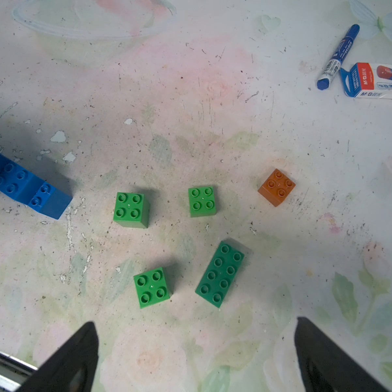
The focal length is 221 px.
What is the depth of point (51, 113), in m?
0.328
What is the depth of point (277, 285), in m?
0.267
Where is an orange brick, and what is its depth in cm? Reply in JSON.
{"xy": [276, 186], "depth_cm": 27.7}
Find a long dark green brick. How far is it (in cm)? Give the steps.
Location: (221, 273)
Opposite edges: (207, 267), (233, 280)
Size in the image = √((233 − 207)² + (280 − 267)²) = 29 px
Real size ≈ 3.2 cm
Distance from the camera = focal length × real size / size in the image = 221 × 3.2 / 29 = 24.4 cm
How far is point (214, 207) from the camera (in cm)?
27.1
